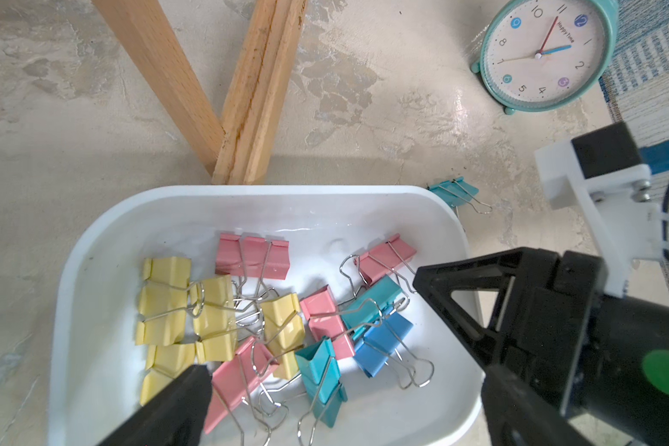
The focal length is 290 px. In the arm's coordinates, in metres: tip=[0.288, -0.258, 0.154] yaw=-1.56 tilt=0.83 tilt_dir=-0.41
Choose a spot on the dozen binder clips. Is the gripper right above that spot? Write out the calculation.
Dozen binder clips: pixel (264, 322)
Where the gripper would land: (282, 339)
Offset right in the image ~ -0.011 m
Offset up in the image ~ 0.010 m
Image right, in the arm's axes = (cos(yaw), sin(yaw)) = (cos(-1.56), sin(-1.56)) = (0.011, -1.000)
Image up, in the arm's axes = (-sin(yaw), cos(yaw)) = (1.000, 0.011)
Move = offset right * image right + offset up * image up = -0.011 * (0.011, -1.000) + 0.010 * (1.000, 0.011) = (0.010, 0.011) m
New position = tip + move = (0.288, -0.258) + (0.010, 0.011) = (0.298, -0.247) m
Distance to move = sqrt(0.010**2 + 0.011**2) = 0.015 m
Lined up (within 0.02 m)? 0.015 < 0.02, so yes
